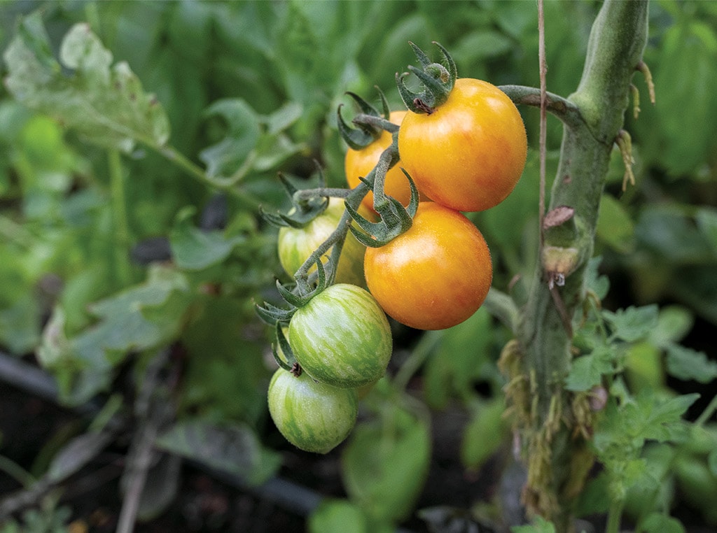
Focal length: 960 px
how long is the cluster of tomatoes
A) 1071 millimetres B) 229 millimetres C) 495 millimetres D) 106 millimetres
D
Is the tomato at column 465, row 147's width under 47 millimetres?
A) Yes B) No
A
Which is more close to camera, the cluster of tomatoes or the tomato leaf at column 116, row 333?
A) the tomato leaf B) the cluster of tomatoes
B
How wide does the hand have to open to take the green striped tomato at column 342, row 336?
A) 16 millimetres B) 27 millimetres C) 45 millimetres D) 10 millimetres
B
How wide should I open the fingers to get around the pale green tomato at column 316, row 237?
A) 12 millimetres B) 26 millimetres
B
How far is the tomato leaf at column 116, row 333 located from the pale green tomato at column 316, row 237?
A) 127 millimetres B) 219 millimetres
B
